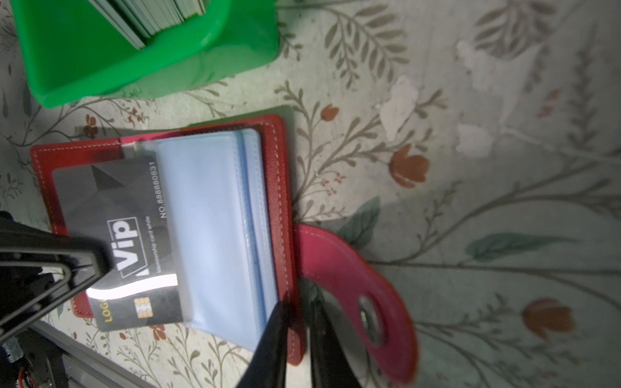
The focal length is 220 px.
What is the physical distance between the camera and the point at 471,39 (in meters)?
0.061

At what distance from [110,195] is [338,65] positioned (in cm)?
12.0

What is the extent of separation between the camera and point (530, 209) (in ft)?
0.202

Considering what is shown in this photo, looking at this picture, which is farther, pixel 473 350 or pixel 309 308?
pixel 309 308

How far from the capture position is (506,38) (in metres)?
0.058

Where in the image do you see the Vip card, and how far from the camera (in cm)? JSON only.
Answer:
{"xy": [134, 218], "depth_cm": 10.8}

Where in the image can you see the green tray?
(101, 67)

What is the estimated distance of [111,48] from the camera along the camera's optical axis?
0.324 ft

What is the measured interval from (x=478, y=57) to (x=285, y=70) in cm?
6.1

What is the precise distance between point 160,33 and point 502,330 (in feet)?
0.569

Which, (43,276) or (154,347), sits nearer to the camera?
(43,276)

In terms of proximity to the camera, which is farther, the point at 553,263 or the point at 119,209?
the point at 119,209

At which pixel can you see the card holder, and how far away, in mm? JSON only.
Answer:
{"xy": [278, 201], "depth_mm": 86}

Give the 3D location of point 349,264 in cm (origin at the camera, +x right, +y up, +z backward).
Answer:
(1.8, -2.6, -8.1)

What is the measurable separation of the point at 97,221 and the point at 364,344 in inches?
5.39

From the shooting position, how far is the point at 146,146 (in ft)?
0.348

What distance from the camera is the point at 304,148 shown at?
8.6 centimetres

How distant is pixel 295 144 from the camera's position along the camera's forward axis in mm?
87

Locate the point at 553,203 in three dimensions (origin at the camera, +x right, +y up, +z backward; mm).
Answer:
(69, -4, -59)

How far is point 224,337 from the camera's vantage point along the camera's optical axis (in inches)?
4.21
